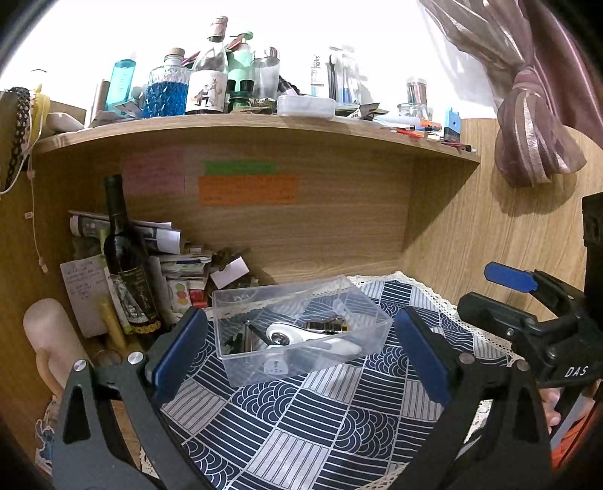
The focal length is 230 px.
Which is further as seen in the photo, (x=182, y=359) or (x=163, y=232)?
(x=163, y=232)

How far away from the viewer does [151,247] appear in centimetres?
31.9

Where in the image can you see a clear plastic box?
[371, 333]

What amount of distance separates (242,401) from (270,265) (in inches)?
12.47

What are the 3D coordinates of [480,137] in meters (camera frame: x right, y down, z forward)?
(0.359, -0.214, 0.323)

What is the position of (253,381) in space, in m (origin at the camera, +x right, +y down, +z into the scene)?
(-0.066, 0.189, 0.275)

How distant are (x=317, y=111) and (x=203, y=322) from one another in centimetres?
22.5

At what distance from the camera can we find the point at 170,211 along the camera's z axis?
412mm

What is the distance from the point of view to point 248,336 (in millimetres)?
355

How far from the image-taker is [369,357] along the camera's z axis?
0.338m

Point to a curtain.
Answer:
[534,143]

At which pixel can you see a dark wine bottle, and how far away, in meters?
(126, 264), 0.250 meters

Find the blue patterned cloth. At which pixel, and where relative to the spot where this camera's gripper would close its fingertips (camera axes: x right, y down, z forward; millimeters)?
(320, 421), offset (25, 187, 97)

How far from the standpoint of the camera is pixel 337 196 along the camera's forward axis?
0.512 m

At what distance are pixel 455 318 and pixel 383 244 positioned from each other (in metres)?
0.274

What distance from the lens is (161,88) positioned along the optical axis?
0.197 m

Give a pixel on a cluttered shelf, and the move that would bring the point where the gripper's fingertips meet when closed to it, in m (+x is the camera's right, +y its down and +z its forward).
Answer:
(263, 123), offset (-0.041, -0.165, 0.095)

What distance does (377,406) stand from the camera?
0.803ft

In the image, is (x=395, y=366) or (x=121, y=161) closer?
(x=395, y=366)

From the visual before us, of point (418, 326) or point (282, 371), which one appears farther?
point (282, 371)

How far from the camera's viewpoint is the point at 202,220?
0.440 metres

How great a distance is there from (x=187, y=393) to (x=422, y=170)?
657 millimetres
